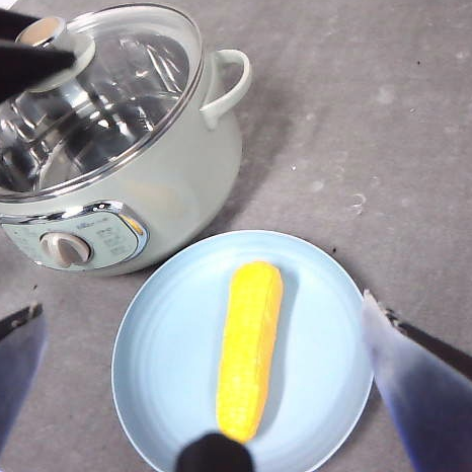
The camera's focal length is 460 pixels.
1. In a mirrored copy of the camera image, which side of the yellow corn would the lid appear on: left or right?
right
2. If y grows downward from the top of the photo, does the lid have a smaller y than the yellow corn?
yes
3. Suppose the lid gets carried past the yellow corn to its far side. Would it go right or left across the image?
right
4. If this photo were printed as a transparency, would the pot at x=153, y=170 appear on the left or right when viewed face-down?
right
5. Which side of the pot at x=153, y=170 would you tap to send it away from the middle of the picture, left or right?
right
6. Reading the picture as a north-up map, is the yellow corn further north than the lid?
no
